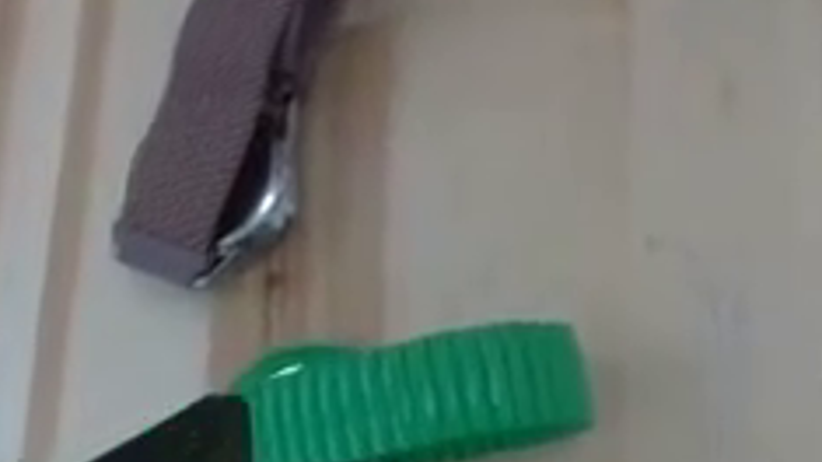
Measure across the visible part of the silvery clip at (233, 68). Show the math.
Physical span ≈ 2.8 cm
Edge pixels: (174, 51), (305, 90)
Apparent span = √((305 - 174)² + (90 - 51)²) = 137 px
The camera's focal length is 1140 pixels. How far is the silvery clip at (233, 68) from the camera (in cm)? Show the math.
Distance = focal length × physical span / apparent span = 1140 × 2.8 / 137 = 23.3 cm
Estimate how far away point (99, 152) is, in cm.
26.5
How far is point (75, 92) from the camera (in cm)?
27.1
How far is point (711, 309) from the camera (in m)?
0.219
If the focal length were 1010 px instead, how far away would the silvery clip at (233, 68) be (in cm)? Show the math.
Distance = focal length × physical span / apparent span = 1010 × 2.8 / 137 = 20.6 cm
